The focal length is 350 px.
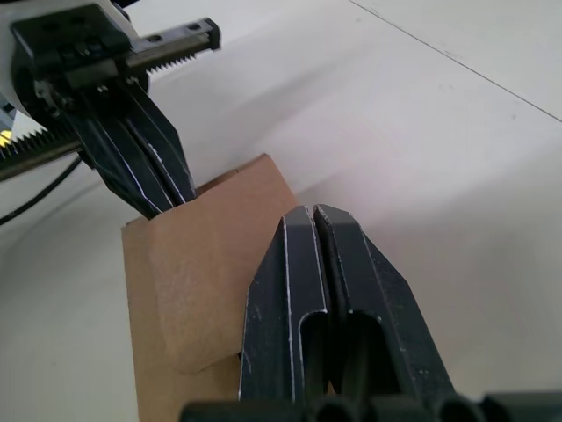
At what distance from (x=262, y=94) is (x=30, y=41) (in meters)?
0.183

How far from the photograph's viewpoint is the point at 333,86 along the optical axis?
271mm

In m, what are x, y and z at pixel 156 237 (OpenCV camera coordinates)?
(-0.039, 0.009, 0.111)

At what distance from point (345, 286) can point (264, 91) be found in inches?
10.03

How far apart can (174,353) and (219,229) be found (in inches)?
1.44

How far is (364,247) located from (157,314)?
65 mm

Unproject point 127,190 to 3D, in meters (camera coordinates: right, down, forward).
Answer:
(-0.051, -0.006, 0.117)

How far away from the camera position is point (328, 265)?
7.0cm

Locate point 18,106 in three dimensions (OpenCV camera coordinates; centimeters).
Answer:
(-11.5, -4.5, 15.1)

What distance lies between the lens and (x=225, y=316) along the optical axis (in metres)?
0.088

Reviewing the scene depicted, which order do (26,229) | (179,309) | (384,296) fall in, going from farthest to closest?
(26,229)
(179,309)
(384,296)

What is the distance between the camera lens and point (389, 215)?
18.4 centimetres

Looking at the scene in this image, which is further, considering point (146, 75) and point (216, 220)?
point (146, 75)

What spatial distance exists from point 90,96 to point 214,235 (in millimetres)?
81

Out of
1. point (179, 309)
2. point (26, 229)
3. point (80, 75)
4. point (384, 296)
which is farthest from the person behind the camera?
point (26, 229)

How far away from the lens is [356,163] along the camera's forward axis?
0.696 feet

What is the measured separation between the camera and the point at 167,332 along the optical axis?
3.64 inches

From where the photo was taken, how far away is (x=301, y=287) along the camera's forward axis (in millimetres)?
63

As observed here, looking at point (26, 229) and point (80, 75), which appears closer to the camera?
point (80, 75)

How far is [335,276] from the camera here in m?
0.066

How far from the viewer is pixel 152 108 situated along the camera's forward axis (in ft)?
0.458

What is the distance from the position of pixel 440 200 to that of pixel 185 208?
13.4cm
